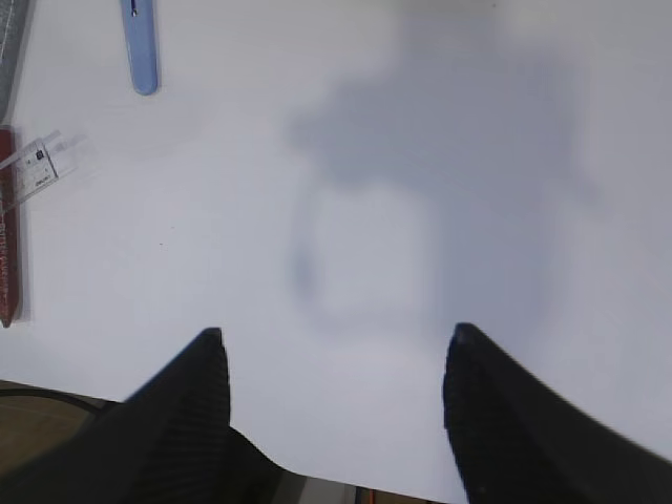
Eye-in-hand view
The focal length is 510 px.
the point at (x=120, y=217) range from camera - 13 inches
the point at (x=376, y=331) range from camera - 13 inches
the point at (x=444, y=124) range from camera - 12 inches
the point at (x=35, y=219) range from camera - 14 inches
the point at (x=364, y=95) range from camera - 13 inches
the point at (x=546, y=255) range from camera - 12 inches
